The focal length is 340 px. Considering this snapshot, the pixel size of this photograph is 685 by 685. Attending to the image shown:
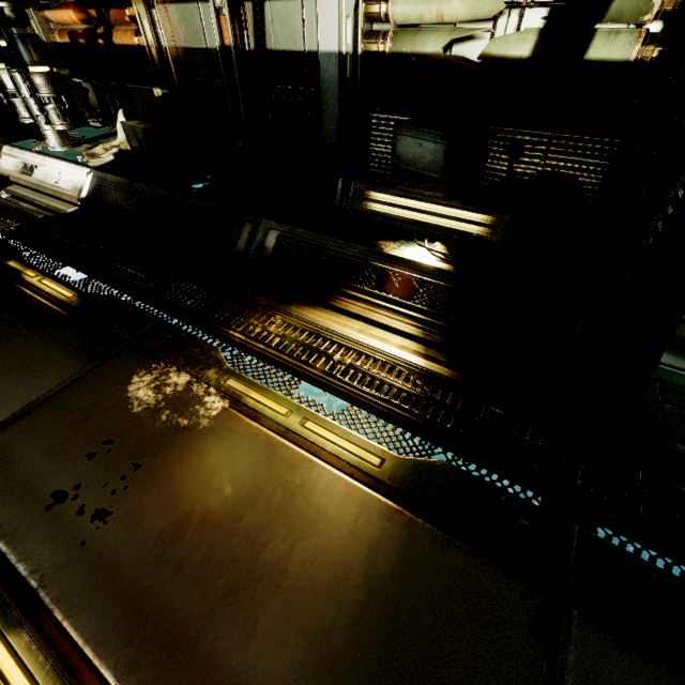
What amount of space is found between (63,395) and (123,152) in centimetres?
500

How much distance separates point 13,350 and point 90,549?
2211 millimetres

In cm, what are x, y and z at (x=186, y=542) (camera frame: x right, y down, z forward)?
(-88, 112, 193)

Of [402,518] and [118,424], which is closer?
[402,518]

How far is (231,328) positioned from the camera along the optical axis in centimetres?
322

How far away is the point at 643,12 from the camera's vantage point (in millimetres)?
2881

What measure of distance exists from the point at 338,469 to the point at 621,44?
4345 mm

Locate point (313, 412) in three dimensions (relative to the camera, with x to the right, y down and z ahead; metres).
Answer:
(-0.22, 0.51, 2.51)

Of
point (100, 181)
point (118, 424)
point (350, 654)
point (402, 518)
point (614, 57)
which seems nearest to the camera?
point (350, 654)

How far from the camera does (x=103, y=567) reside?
6.04ft

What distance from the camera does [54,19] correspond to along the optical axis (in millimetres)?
6531

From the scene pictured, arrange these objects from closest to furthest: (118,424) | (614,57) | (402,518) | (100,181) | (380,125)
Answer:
(402,518) < (118,424) < (614,57) < (380,125) < (100,181)

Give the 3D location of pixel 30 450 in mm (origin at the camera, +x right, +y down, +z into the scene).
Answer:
(-2139, 737, 2348)

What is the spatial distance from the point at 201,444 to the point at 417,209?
314 cm

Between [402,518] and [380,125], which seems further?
[380,125]

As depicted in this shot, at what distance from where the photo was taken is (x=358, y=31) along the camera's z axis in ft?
13.1

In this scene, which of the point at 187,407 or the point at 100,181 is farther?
the point at 100,181

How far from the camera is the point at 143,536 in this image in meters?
1.95

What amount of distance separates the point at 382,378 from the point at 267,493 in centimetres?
122

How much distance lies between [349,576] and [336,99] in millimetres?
5281

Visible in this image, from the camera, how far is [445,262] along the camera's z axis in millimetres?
3275

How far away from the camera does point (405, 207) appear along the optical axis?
3.81 meters

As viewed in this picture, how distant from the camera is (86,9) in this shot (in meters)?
5.96
